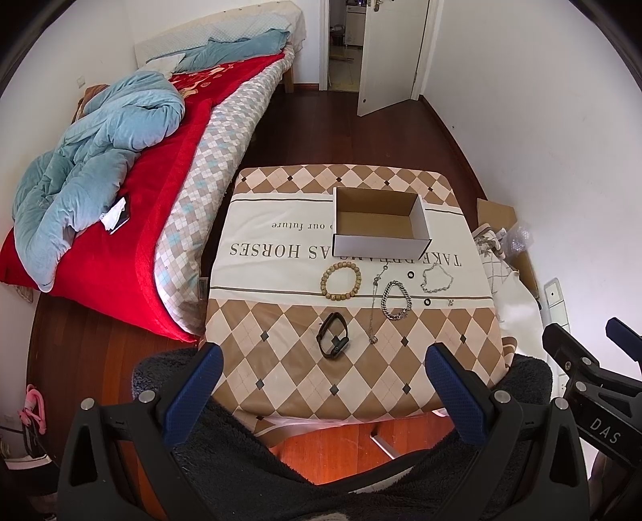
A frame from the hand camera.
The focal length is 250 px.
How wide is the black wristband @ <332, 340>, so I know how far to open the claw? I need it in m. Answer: 0.064m
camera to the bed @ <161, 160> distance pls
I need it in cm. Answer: 56.5cm
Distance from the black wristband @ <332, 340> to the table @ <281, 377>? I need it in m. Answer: 0.106m
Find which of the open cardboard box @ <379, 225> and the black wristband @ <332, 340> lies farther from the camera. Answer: the open cardboard box
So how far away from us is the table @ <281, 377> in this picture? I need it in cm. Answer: 37.3cm
